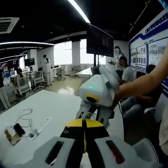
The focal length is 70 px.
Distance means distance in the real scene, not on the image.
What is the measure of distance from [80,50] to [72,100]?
4.590 m

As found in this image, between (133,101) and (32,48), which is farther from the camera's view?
(32,48)

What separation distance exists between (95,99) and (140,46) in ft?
10.987

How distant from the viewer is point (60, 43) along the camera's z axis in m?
4.966

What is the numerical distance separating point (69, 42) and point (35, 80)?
146.10 inches

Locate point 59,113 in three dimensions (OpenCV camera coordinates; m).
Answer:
(-0.228, 0.273, 0.619)

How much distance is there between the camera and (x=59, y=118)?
0.555m

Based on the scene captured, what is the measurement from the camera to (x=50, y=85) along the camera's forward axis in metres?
3.573

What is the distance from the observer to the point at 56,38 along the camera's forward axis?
409.1cm

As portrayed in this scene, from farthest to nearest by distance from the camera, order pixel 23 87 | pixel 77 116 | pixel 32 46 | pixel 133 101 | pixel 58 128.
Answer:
pixel 32 46, pixel 23 87, pixel 133 101, pixel 58 128, pixel 77 116

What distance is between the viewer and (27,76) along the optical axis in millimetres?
2000

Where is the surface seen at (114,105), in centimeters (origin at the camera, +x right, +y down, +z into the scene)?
(7.7, 5.4, 17.4)

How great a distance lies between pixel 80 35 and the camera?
392.0cm

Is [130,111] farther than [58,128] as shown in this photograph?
Yes

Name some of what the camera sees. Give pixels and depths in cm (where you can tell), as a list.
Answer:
- power strip (43, 124): 46.8 cm
- white cable (25, 114)

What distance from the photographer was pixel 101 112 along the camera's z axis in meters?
0.164

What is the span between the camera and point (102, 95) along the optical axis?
0.130 metres

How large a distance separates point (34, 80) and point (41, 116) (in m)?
2.755
